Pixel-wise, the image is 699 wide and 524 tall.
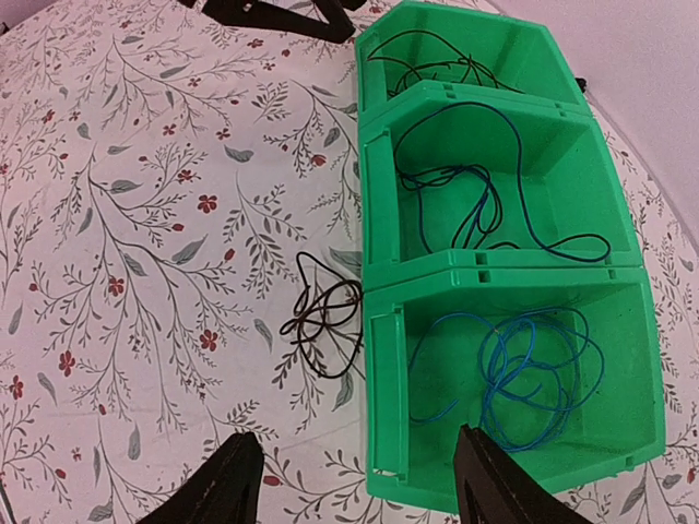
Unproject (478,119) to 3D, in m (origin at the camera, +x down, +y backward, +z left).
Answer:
(-0.097, -0.235, -0.088)

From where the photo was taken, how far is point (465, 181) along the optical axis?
0.29m

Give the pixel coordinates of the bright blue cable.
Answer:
(535, 366)

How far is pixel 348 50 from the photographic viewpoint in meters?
0.34

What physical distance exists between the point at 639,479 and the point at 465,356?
8.12 inches

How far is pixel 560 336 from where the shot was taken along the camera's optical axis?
9.79 inches

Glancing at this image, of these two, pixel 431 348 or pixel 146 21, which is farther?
pixel 146 21

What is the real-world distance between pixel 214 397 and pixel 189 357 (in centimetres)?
3.2

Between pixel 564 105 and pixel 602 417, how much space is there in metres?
0.23

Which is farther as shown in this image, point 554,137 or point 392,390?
point 554,137

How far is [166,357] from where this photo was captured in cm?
22.8

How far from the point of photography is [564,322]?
25.2cm

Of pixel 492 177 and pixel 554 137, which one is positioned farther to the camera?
pixel 492 177

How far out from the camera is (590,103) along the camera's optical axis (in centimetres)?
37.3

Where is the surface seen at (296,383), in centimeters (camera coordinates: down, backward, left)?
(8.0, -23.0, 3.5)

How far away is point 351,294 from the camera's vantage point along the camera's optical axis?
25.3 cm

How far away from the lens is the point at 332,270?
0.26m

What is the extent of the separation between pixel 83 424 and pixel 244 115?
11.19 inches
